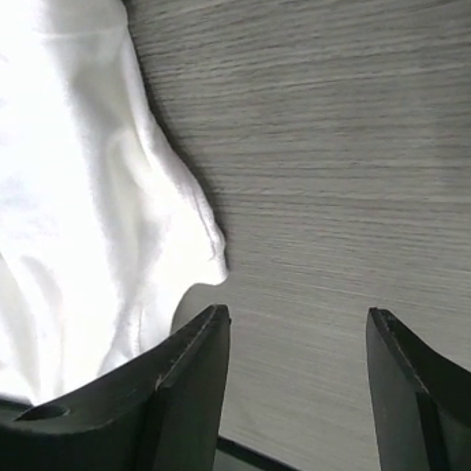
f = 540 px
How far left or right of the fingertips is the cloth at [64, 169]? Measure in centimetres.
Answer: 9.1 left
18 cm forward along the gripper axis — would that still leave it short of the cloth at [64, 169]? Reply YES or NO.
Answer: NO
